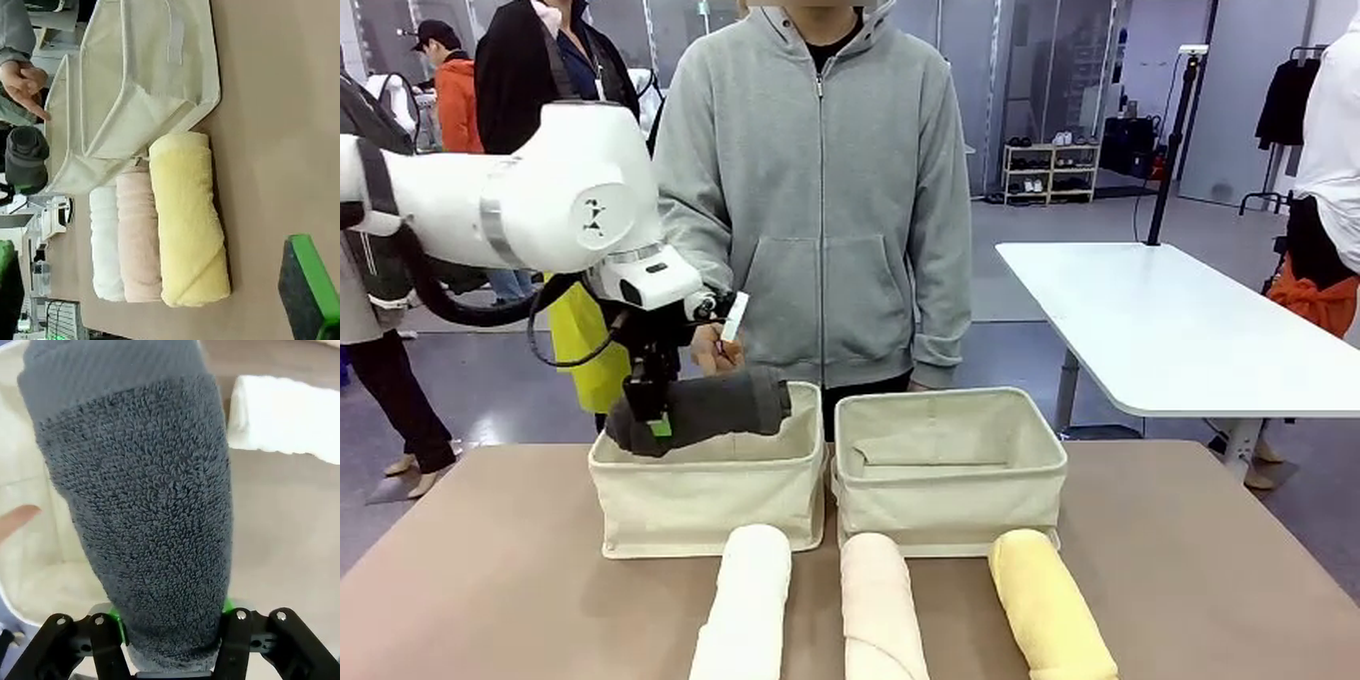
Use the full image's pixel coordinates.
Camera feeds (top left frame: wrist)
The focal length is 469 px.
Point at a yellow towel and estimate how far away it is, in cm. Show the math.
Pixel: (191, 222)
Opposite edges: (180, 132), (197, 306)
Apparent size = sqrt((197 - 180)^2 + (306 - 132)^2) = 175 px
Real size ≈ 21.4 cm
Distance from the camera = focal length * real size / apparent size = 469 * 21.4 / 175 = 57.4 cm
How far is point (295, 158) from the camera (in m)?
0.450
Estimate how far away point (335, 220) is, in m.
0.391
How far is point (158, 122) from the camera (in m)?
0.620
